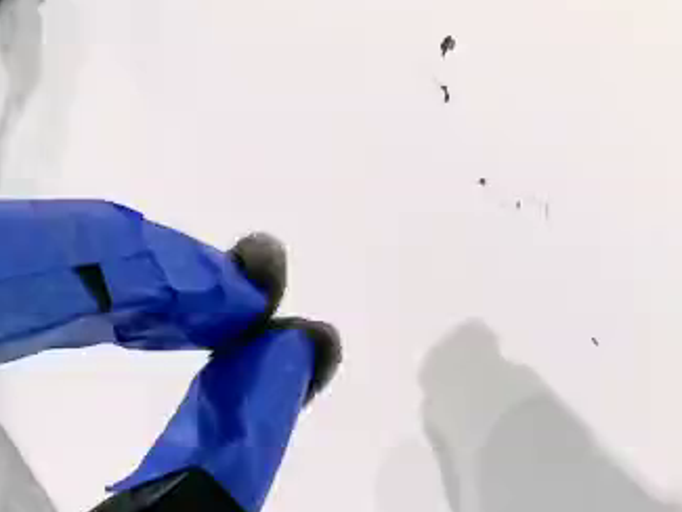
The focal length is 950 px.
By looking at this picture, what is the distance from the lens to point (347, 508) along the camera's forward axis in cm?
16.9

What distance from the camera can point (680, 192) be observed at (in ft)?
0.381

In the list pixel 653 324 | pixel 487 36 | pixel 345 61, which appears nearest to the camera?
pixel 653 324

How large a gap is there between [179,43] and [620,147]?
0.180 meters

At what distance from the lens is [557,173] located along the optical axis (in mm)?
135

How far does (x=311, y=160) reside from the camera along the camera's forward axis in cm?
19.9

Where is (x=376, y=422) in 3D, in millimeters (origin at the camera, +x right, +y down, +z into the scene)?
(6, 29, 165)

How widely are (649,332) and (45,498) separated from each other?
0.259 meters

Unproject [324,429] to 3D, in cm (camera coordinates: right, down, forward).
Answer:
(-0.3, 3.3, 18.0)

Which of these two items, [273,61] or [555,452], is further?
[273,61]

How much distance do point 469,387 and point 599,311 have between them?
0.028 metres

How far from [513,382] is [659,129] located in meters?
0.042

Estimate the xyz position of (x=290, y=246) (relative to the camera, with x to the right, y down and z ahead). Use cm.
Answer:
(-1.1, -0.2, 20.2)

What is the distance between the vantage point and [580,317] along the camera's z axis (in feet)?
0.420

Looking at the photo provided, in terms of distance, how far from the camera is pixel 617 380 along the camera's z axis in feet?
0.397

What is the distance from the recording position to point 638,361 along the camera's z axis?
0.118m

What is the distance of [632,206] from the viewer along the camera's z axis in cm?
12.3

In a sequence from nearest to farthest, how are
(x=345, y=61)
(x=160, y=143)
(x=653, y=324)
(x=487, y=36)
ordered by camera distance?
1. (x=653, y=324)
2. (x=487, y=36)
3. (x=345, y=61)
4. (x=160, y=143)

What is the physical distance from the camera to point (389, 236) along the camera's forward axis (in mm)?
170

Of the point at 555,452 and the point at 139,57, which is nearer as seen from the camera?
the point at 555,452

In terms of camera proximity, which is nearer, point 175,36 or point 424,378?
point 424,378

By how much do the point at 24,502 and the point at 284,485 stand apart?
0.190 m

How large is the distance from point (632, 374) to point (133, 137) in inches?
8.55
